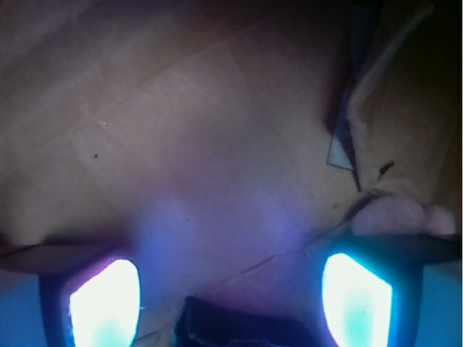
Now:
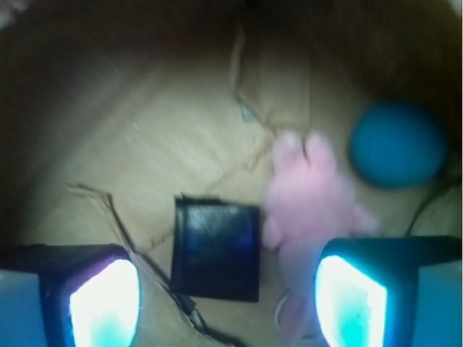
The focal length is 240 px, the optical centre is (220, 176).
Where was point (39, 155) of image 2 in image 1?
out of view
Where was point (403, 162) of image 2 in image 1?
out of view
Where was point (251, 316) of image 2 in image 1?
out of view
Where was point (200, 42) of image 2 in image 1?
out of view
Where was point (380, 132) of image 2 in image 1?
out of view
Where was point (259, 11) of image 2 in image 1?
out of view
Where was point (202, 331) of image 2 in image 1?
out of view
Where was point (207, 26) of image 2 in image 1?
out of view
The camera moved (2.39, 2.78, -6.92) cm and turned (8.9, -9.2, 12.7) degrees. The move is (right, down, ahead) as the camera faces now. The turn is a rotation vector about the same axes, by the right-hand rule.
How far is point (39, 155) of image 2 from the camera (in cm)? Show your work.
Match in image 1: out of view, so can't triangulate
Depth ~ 13.4 cm
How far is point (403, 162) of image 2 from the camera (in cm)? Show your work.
Match in image 1: out of view, so can't triangulate
Depth ~ 9.8 cm
